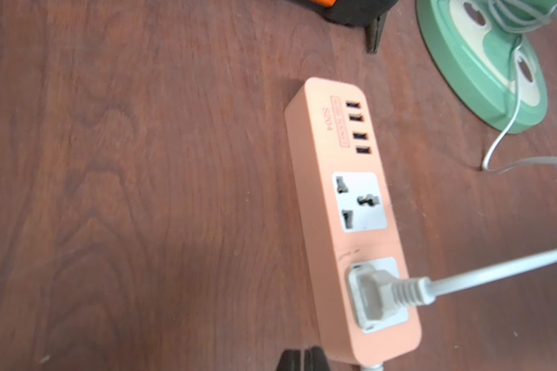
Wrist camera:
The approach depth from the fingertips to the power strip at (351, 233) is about 7.0 cm.
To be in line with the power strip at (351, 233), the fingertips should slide 2.4 cm right.
